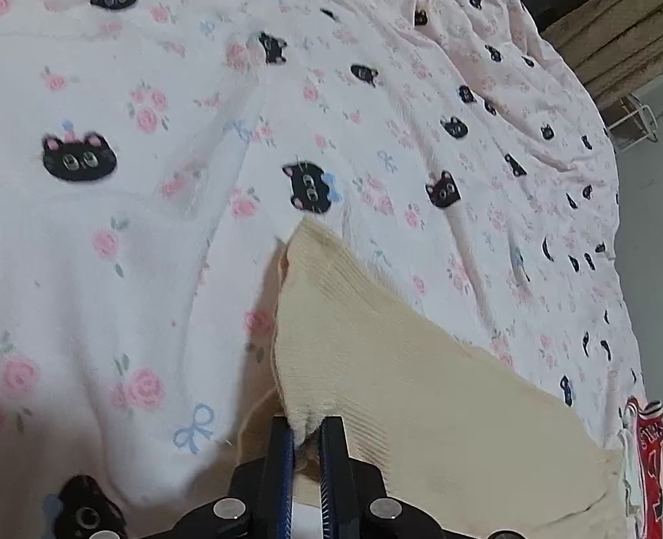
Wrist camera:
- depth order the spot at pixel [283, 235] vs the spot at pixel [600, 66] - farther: spot at pixel [600, 66]
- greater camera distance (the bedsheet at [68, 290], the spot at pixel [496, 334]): spot at pixel [496, 334]
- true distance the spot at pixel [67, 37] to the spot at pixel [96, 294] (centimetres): 14.5
